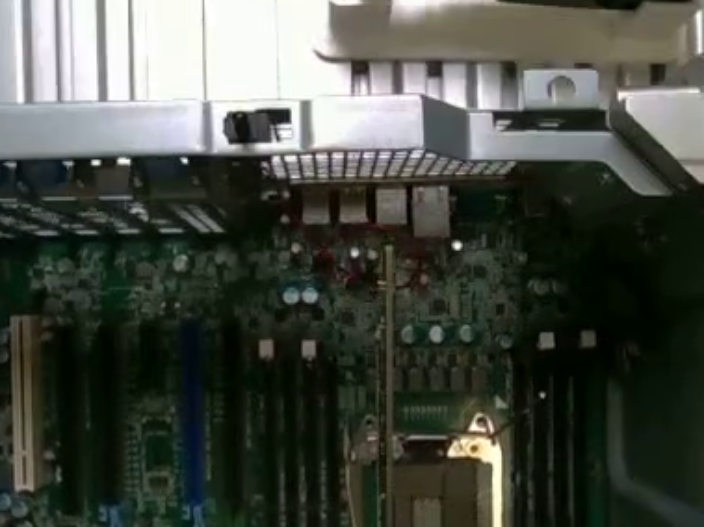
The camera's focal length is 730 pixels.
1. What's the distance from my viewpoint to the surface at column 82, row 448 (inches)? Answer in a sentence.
The distance from the camera to the surface at column 82, row 448 is 14.1 inches.
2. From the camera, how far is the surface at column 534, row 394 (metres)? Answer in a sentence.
The surface at column 534, row 394 lies at roughly 0.369 metres from the camera.
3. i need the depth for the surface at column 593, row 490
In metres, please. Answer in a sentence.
From where the picture was taken, the surface at column 593, row 490 is about 0.366 metres away.
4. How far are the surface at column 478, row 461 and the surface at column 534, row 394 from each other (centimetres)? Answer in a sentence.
Between the surface at column 478, row 461 and the surface at column 534, row 394, the distance is 4.4 centimetres.
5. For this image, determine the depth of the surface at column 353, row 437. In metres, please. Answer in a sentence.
The surface at column 353, row 437 is at a depth of 0.366 metres.
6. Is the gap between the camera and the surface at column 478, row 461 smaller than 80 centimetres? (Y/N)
Y
